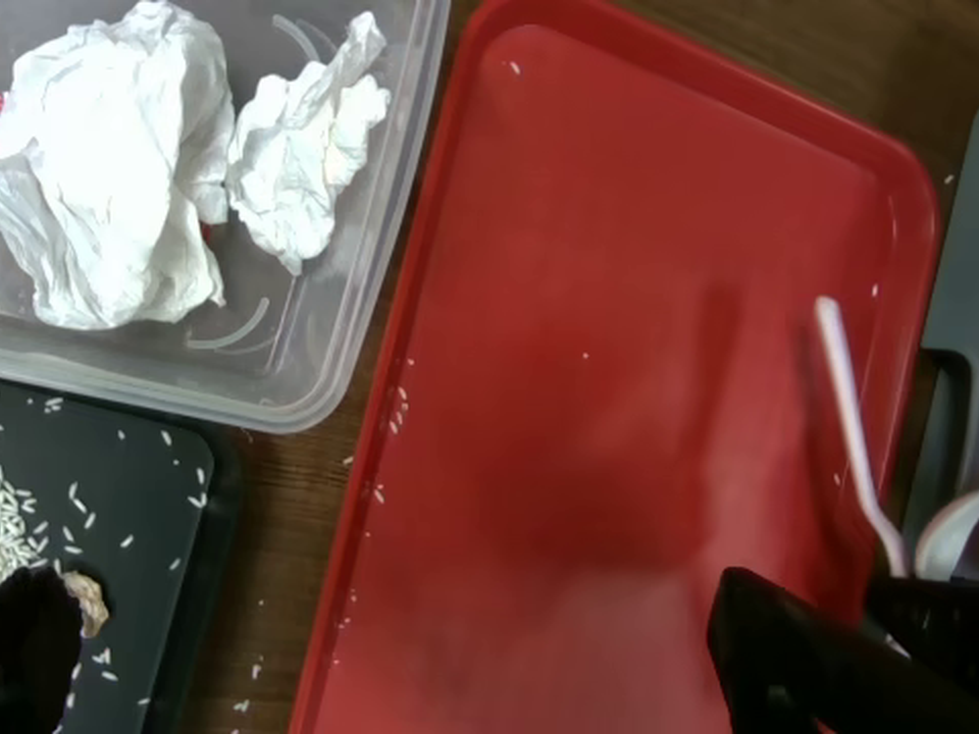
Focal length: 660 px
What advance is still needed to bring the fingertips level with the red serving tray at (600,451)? Around 20.8 centimeters forward.
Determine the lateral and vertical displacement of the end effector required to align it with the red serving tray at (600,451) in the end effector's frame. Move the gripper 10.3 centimeters right and 11.0 centimeters down.
